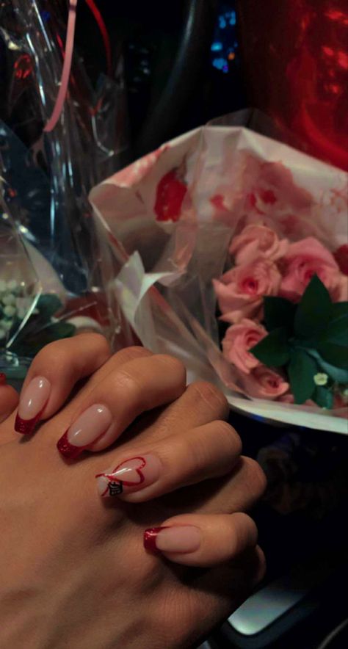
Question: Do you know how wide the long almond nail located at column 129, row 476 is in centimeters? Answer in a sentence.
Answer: Width-wise, the long almond nail located at column 129, row 476 comes in at 1.1 centimeters.

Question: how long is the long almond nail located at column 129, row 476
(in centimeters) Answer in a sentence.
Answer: The actual length of the long almond nail located at column 129, row 476 is close to 2.4 centimeters.

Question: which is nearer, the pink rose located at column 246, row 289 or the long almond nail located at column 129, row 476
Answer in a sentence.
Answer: The nearer to the camera, of the pink rose located at column 246, row 289 and the long almond nail located at column 129, row 476, is the long almond nail.

